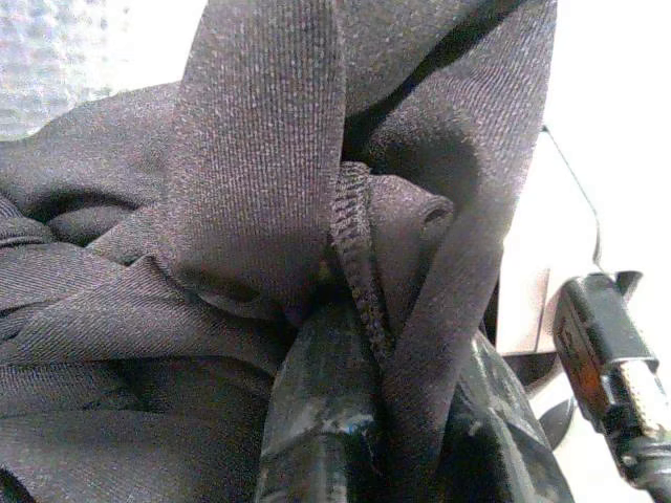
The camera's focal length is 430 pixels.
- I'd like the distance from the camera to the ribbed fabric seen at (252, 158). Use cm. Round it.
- About 6 cm.
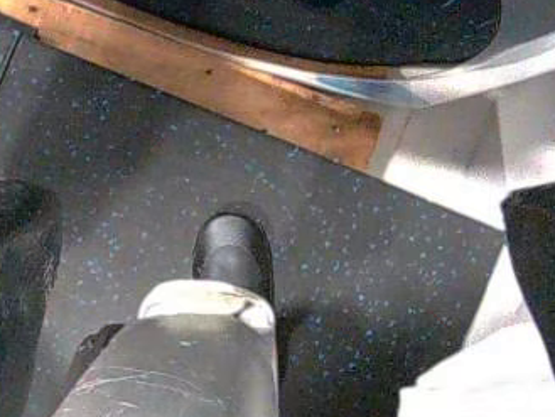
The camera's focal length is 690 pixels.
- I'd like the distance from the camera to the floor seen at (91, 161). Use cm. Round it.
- About 62 cm.
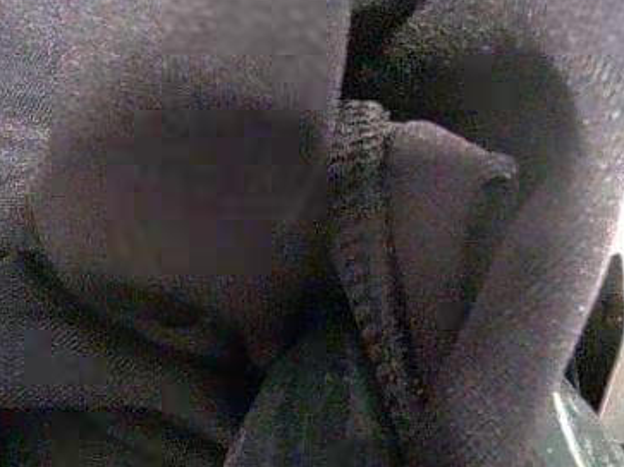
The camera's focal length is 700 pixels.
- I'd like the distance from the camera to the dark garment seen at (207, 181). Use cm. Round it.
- About 7 cm.
